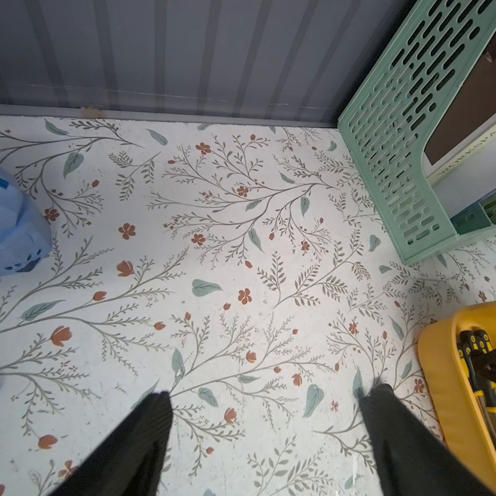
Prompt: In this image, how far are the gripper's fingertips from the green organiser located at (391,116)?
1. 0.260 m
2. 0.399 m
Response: 2. 0.399 m

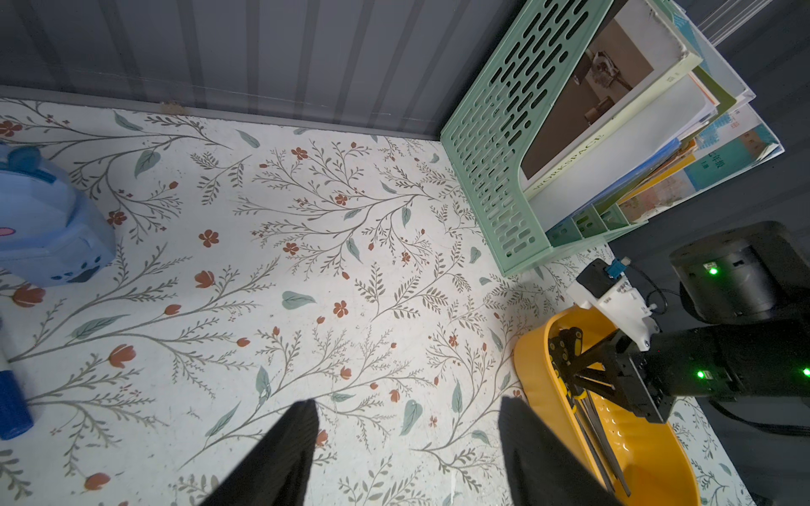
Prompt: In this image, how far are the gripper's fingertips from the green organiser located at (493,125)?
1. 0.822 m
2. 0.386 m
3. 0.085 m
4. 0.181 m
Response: 2. 0.386 m

